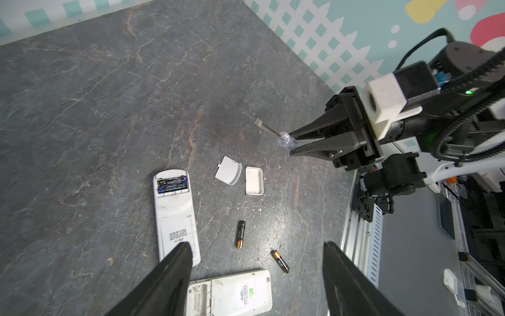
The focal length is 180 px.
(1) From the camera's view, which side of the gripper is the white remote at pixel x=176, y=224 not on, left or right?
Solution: Right.
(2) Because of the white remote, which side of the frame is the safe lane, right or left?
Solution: Right.
